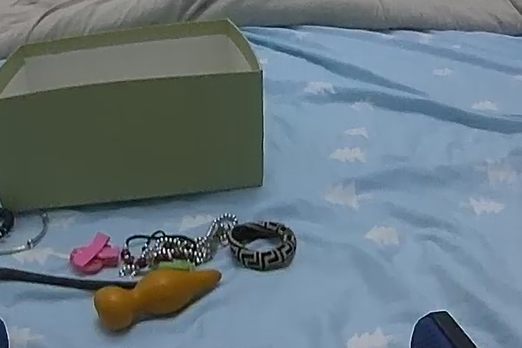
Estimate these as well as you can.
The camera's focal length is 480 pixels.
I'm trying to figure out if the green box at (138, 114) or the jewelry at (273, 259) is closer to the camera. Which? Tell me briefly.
Closer: the jewelry
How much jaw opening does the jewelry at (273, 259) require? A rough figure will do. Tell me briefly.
Somewhere near 5 cm.
